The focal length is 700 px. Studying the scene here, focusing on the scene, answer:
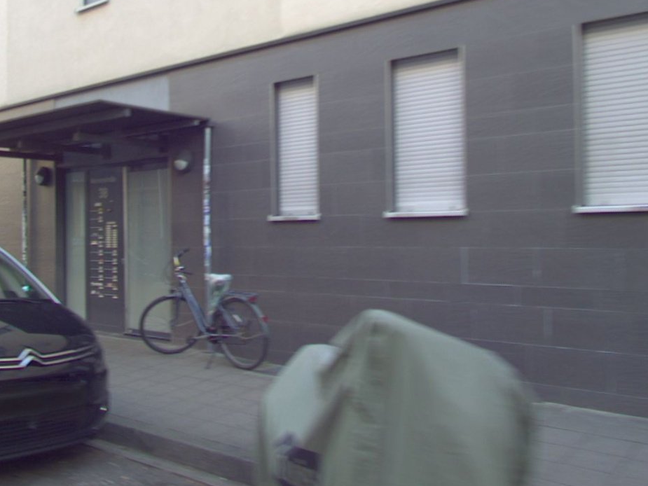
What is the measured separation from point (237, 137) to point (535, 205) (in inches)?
127

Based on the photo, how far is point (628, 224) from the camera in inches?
209

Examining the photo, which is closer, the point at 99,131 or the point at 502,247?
the point at 502,247

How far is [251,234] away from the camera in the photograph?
7333mm

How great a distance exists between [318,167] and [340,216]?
0.55 metres

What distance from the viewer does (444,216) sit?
20.0 ft

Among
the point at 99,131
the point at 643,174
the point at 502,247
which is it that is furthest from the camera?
the point at 99,131

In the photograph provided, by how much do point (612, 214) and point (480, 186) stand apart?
1025 mm

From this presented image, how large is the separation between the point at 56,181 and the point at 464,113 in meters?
5.99

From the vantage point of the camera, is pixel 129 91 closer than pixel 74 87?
Yes

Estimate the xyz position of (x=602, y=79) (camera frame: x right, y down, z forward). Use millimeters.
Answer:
(2077, -1203, 5483)

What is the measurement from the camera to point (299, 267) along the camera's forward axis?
22.9ft

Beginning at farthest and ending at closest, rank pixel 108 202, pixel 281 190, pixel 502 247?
pixel 108 202
pixel 281 190
pixel 502 247

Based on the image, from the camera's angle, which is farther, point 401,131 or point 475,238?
point 401,131

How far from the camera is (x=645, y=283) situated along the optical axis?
5.25 meters

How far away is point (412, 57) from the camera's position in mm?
6330

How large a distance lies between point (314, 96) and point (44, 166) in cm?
465

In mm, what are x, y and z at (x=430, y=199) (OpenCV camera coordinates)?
(925, -379, 6307)

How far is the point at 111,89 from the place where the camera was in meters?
8.67

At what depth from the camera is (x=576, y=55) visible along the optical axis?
5.54 m

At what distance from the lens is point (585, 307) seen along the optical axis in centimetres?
551

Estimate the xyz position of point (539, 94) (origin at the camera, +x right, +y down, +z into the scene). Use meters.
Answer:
(1.66, -1.13, 5.65)

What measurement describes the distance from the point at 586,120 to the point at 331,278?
2590 mm
